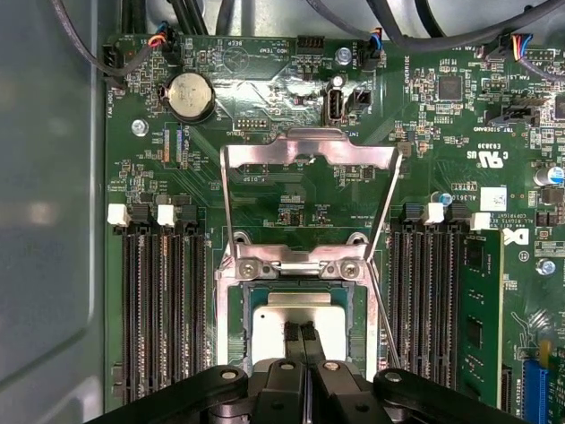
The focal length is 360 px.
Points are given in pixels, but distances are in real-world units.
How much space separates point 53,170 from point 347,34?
14.7 cm

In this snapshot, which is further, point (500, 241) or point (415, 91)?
point (415, 91)

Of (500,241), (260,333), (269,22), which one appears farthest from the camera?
(269,22)

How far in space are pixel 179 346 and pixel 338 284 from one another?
0.264ft

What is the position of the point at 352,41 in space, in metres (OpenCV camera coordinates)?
(0.034, -0.082, 0.171)

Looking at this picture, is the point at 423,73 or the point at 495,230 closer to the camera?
the point at 495,230

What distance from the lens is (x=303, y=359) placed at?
0.128m

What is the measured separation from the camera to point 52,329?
0.427 feet

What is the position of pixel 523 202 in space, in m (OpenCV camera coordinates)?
(0.119, -0.005, 0.173)

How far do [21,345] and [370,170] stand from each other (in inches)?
6.04

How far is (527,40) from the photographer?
0.153 m

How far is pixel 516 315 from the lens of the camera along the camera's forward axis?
6.81 inches

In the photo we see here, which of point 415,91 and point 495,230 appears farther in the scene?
point 415,91

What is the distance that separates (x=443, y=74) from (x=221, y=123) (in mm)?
110

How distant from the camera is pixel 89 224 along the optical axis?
0.158m

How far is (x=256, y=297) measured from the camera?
0.532 feet

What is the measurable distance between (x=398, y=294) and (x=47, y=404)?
15.1 cm

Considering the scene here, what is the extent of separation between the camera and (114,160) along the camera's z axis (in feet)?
0.546

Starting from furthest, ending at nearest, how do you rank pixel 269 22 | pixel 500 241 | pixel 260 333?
pixel 269 22, pixel 260 333, pixel 500 241

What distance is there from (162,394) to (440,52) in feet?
0.605

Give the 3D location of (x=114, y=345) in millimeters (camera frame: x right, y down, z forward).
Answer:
(-80, 63, 165)

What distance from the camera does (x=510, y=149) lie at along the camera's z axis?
0.568ft

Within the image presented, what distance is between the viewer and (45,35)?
0.127 metres
